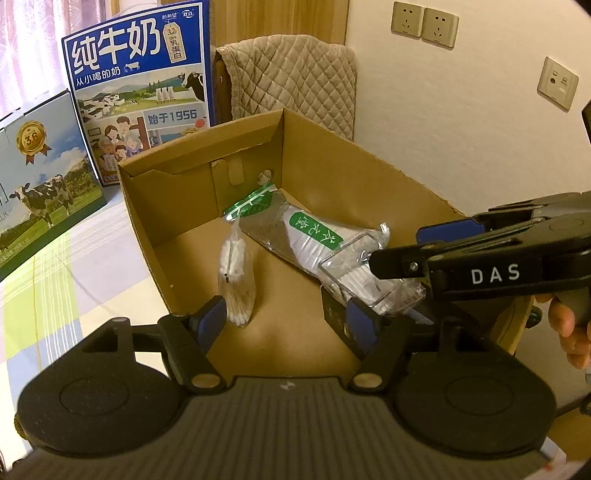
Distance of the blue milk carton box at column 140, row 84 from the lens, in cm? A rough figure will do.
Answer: 29 centimetres
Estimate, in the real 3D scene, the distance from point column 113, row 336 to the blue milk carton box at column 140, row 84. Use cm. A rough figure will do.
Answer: 36 centimetres
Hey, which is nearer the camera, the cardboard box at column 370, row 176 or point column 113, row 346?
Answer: point column 113, row 346
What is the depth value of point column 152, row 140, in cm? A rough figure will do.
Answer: 36 centimetres
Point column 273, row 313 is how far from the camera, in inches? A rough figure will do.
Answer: 11 inches
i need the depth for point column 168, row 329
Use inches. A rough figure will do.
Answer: 3 inches
